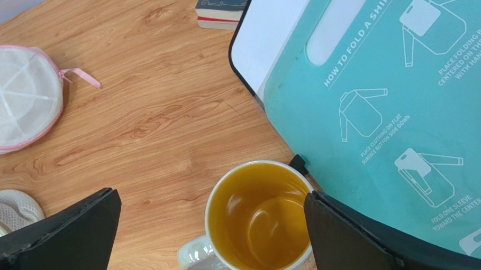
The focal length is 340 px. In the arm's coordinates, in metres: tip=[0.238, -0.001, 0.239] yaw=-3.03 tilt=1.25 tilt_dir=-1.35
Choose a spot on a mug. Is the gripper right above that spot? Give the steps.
Mug: at (254, 242)
Going straight down, the gripper lands at: (281, 242)
Gap right in the image ~ -0.028 m
Gap up in the image ~ 0.002 m
Image right, in the arm's axes = (cos(yaw), sin(yaw)) = (cos(-3.03), sin(-3.03)) = (-0.994, -0.111)
Image up, in the arm's axes = (-sin(yaw), cos(yaw)) = (0.111, -0.994)
Move = gap right * image right + gap up * image up = -0.028 * (-0.994, -0.111) + 0.002 * (0.111, -0.994) = (0.028, 0.001) m
New position = tip + move = (0.238, -0.001) + (0.028, 0.001) = (0.266, 0.000) m
Distance to move = sqrt(0.028**2 + 0.001**2) = 0.028 m
Lined up (within 0.02 m)? 0.028 >= 0.02, so no
